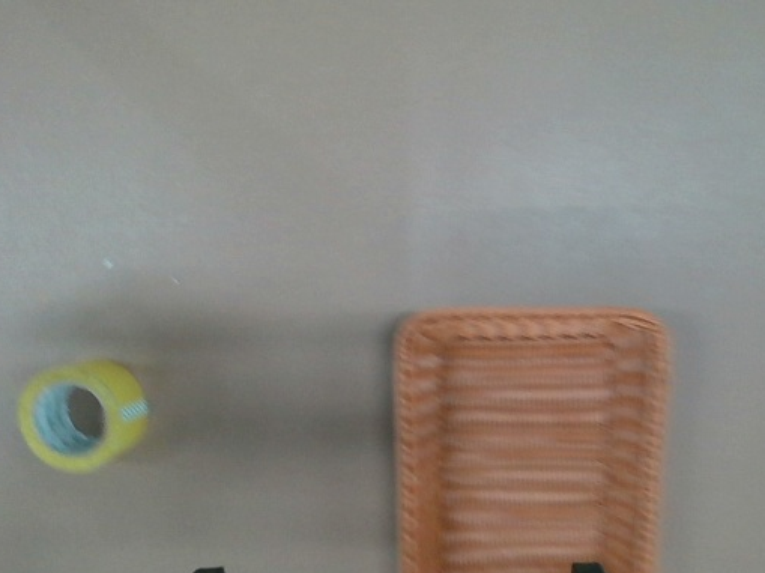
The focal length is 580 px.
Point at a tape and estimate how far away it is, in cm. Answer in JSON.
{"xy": [83, 412], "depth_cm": 60.6}
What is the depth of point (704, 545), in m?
0.60
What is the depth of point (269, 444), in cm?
61.3
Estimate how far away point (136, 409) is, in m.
0.59
